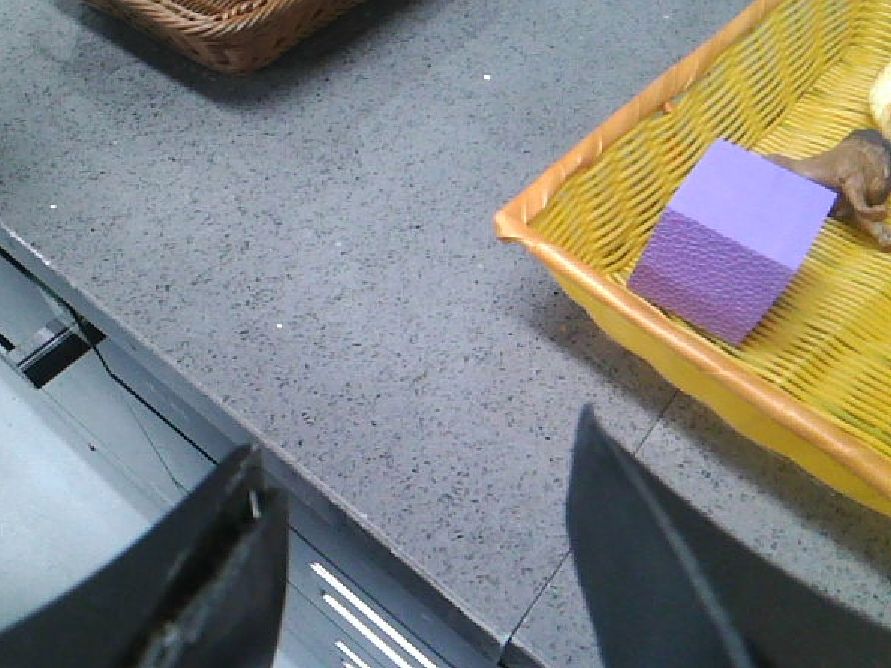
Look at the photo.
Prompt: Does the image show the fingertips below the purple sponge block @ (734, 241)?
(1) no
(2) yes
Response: 2

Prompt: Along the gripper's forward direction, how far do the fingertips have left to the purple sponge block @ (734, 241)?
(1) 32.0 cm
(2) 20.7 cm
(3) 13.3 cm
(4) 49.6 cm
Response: 2

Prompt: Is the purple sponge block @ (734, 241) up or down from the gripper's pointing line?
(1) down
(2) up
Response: 1

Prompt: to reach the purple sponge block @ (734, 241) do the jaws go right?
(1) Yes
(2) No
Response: 1

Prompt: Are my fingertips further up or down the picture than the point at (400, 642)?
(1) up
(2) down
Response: 1

